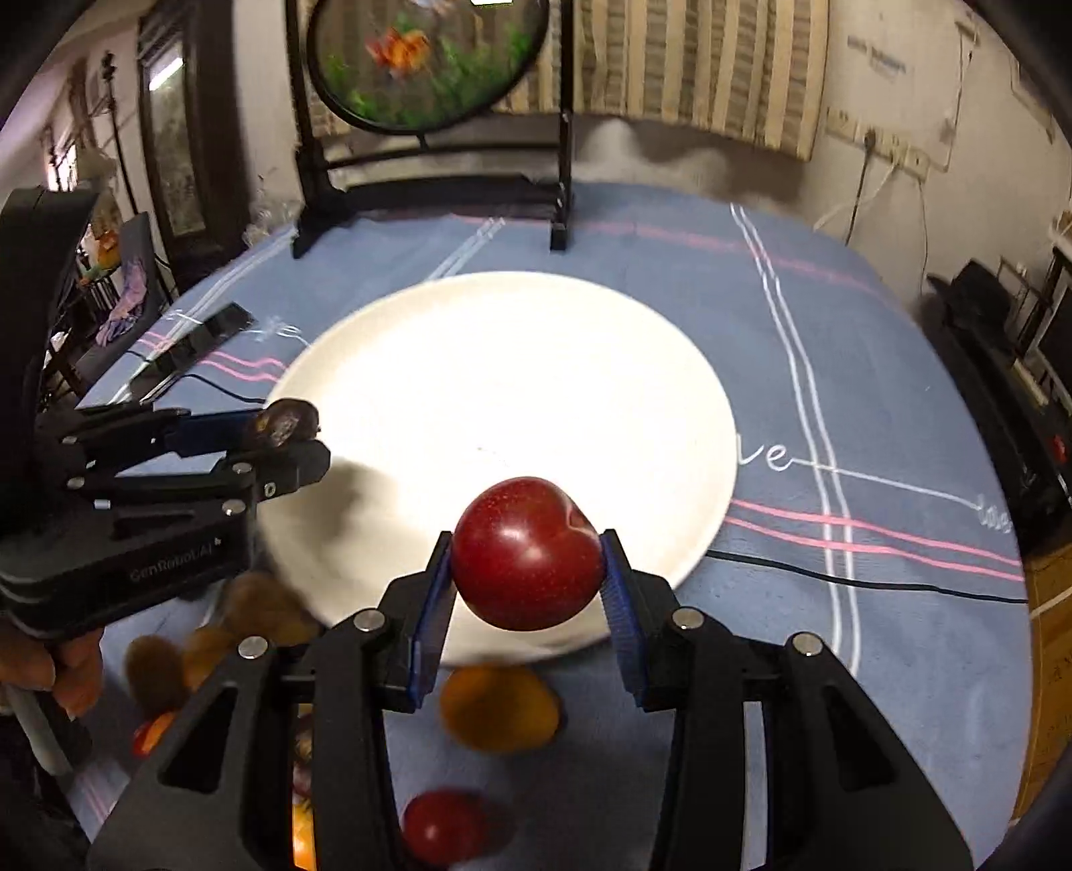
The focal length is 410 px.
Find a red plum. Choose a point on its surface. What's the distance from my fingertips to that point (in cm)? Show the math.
Where the fingertips would meet: at (534, 550), depth ≈ 12.9 cm
Red plum: at (525, 553), depth ≈ 9.1 cm
Ahead = object depth - fingertip depth = 9.1 - 12.9 = -3.8 cm
Right of the fingertips ≈ -0.2 cm
Down from the fingertips ≈ -1.0 cm
Total distance = √(ahead² + right² + down²) = √((-3.8)² + (-0.2)² + (-1.0)²) = 3.9 cm
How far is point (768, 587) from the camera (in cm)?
16.0
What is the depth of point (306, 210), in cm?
43.3
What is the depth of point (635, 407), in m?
0.229
